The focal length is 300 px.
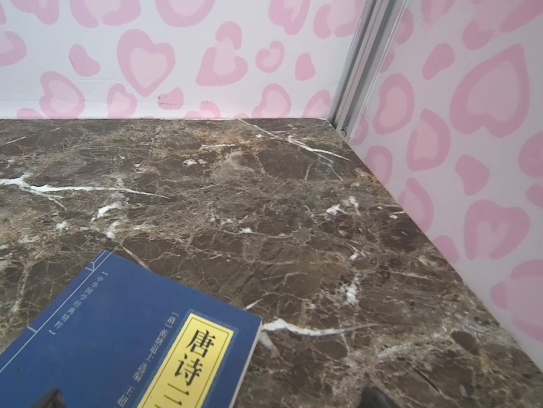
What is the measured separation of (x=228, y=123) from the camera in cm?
40.9

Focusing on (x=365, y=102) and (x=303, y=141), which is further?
(x=365, y=102)

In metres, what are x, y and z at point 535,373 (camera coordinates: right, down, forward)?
(0.171, 0.106, 0.236)

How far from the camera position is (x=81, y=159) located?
0.293 m

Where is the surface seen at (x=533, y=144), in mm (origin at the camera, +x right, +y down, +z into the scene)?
(215, -46, 306)

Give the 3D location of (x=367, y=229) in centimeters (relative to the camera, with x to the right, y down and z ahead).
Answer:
(8.7, 2.4, 30.8)

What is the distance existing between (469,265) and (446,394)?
0.592 feet

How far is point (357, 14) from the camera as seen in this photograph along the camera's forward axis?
1.435ft

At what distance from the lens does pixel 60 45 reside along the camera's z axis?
0.330 meters

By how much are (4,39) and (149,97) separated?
0.177 metres

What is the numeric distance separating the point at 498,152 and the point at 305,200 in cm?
17.9

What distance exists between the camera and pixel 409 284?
0.269m

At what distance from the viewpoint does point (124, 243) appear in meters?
0.230

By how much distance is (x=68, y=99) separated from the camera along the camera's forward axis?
1.198ft

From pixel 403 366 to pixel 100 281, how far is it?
0.210m

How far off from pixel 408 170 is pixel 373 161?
5.9 centimetres

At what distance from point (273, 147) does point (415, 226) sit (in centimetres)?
17.2

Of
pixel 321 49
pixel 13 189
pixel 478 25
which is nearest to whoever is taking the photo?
pixel 13 189

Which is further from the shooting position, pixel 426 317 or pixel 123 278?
pixel 426 317

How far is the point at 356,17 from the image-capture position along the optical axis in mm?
439

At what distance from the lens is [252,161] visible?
0.354 meters

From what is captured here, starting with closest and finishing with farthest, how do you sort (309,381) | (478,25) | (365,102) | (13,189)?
(309,381) → (13,189) → (478,25) → (365,102)

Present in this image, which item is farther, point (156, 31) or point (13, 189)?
point (156, 31)
